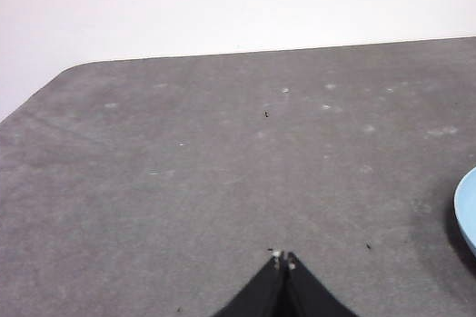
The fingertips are 11 cm off the work surface.
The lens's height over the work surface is 21 cm.
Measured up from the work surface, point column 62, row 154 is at 0 cm.
